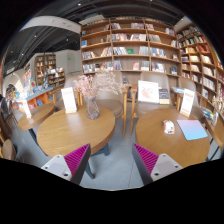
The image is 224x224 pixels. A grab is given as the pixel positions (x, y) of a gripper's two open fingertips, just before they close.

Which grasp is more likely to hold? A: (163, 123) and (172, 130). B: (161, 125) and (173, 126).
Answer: B

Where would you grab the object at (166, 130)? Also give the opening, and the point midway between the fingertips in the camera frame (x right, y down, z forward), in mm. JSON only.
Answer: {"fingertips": [[162, 128], [175, 129]], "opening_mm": 87, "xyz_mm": [320, 97, 411]}

